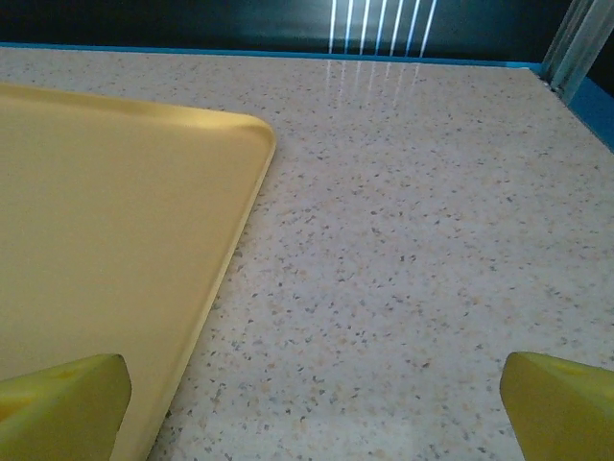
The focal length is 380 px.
Q: Which has the larger distance to the camera, pixel (549,95) or pixel (290,231)?
A: pixel (549,95)
Q: Given 400 mm, is pixel (249,329) nearer the camera than that? (Y/N)
A: Y
Q: Nearer to camera: pixel (361,45), or pixel (141,295)?
A: pixel (141,295)
Q: Depth to pixel (258,189), please.
A: approximately 237 mm
